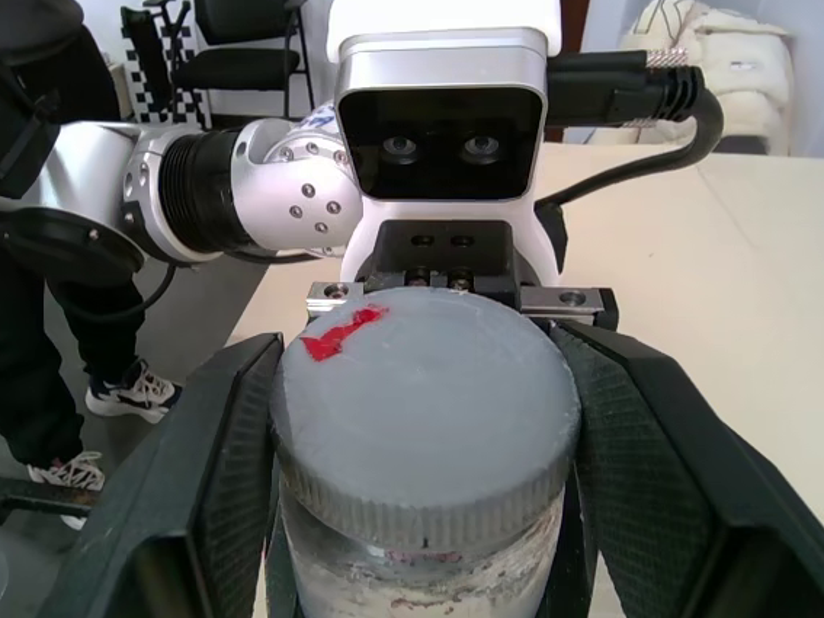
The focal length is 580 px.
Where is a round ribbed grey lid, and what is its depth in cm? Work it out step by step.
Pixel: (426, 404)
Edges: (275, 419), (577, 419)
Size in the image = 577 − 275 = 302 px
Actual size ≈ 4.4 cm
Distance = focal length × actual size ÷ size in the image = 580 × 4.4 ÷ 302 = 8.5 cm
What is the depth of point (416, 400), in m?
0.082
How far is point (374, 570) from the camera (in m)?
0.077
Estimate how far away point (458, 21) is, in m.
0.109
